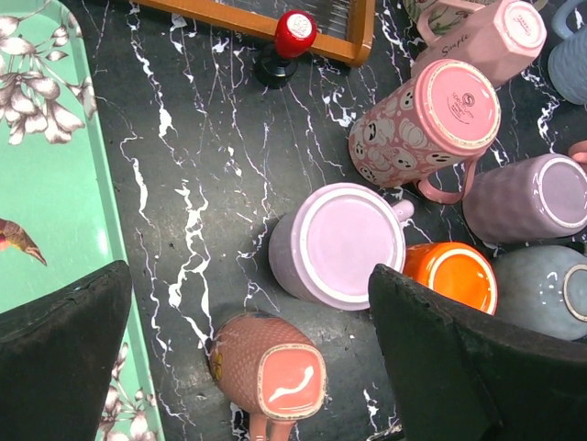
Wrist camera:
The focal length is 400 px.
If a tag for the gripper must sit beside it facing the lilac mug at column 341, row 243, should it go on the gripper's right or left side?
right
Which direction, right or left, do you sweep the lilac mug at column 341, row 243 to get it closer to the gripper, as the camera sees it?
left
